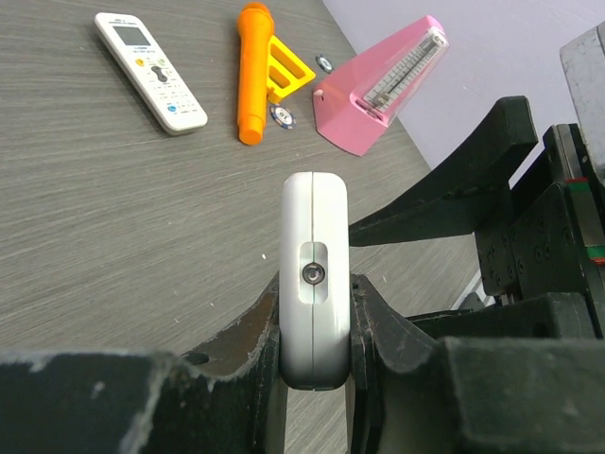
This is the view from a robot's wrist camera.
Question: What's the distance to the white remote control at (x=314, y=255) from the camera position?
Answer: 9.5 cm or so.

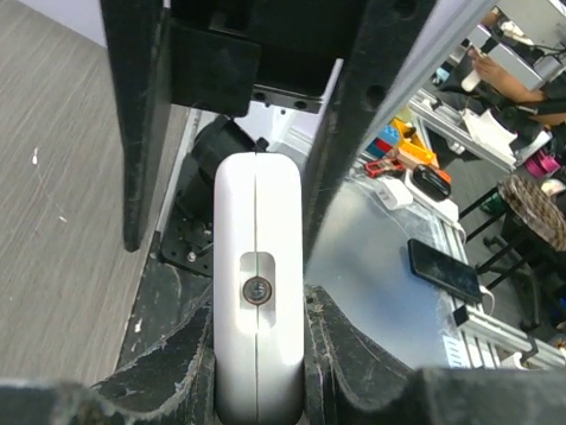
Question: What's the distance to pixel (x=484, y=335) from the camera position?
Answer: 85.7 cm or so.

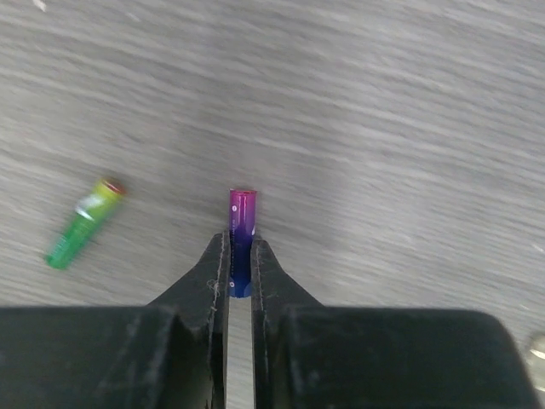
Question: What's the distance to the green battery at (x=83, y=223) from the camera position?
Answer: 13.9 cm or so.

